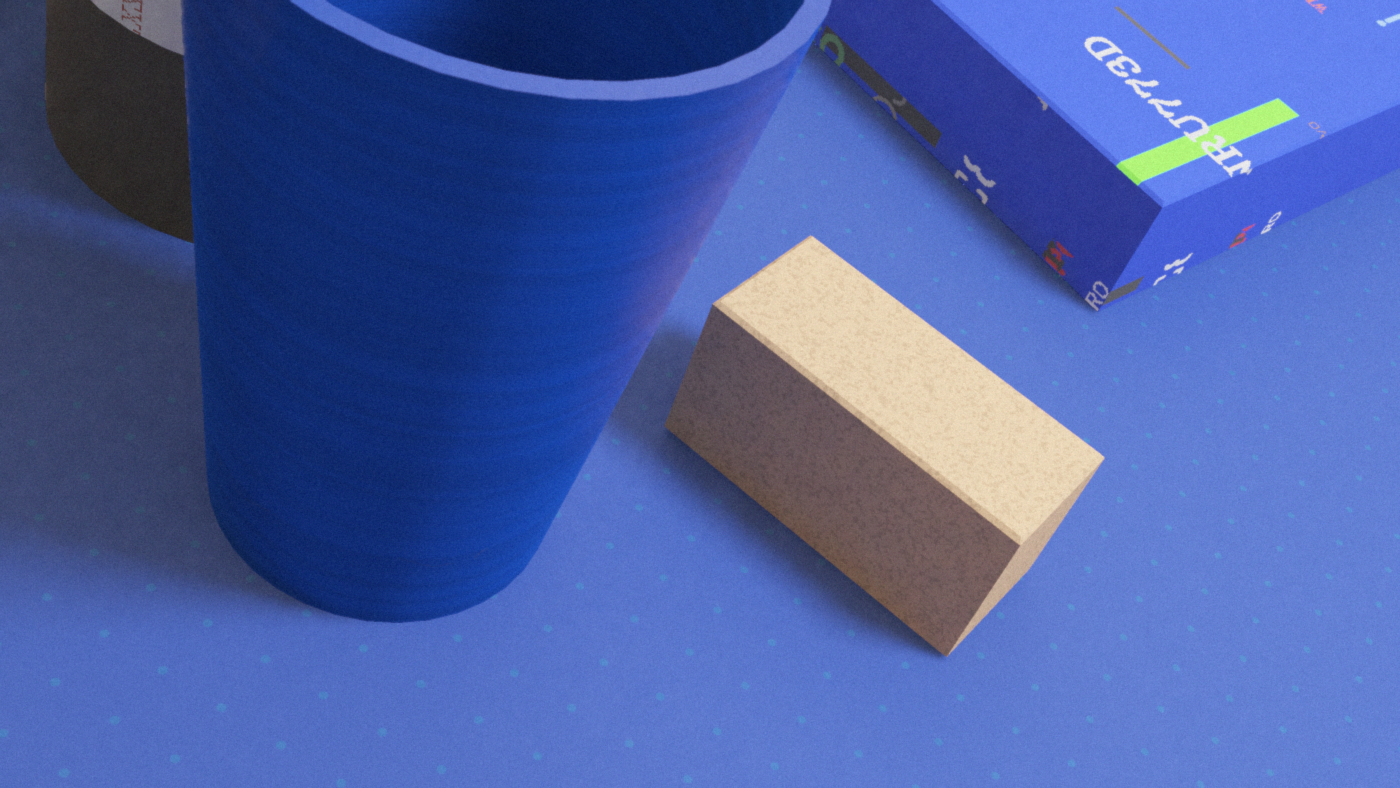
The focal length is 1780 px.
Question: What distance separates the spot at pixel (1321, 212) from the camera? (in m)
Answer: 0.417 meters

Question: How far does the box at (878, 440) lie from the point of view of this shot? (in m)
Answer: 0.282 meters

Question: Between the spot at pixel (561, 326) and the spot at pixel (1087, 626), what's closest to the camera?
Answer: the spot at pixel (561, 326)

Question: I need to know: is the spot at pixel (1323, 93) over 0.2 meters from the camera? Reply YES or NO.
Answer: YES

